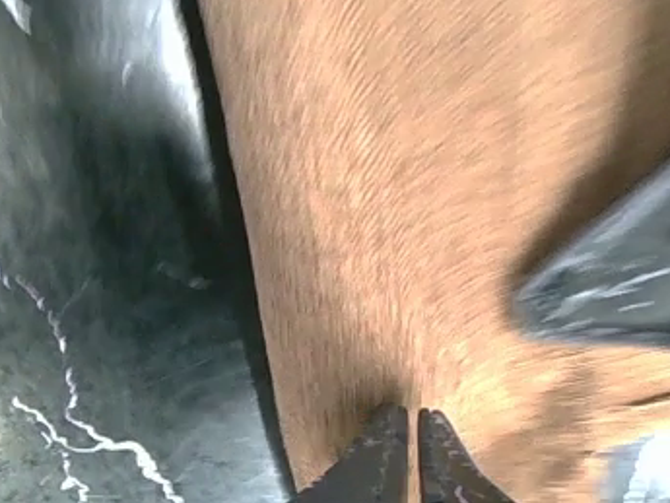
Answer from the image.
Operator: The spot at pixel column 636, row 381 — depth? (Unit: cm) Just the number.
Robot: 18
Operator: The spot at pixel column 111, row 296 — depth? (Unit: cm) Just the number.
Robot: 14
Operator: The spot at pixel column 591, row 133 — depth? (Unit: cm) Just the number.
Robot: 15
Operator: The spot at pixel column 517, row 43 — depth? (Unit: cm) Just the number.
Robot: 14
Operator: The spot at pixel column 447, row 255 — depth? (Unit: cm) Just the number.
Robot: 15
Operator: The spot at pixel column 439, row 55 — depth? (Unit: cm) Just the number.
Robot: 14
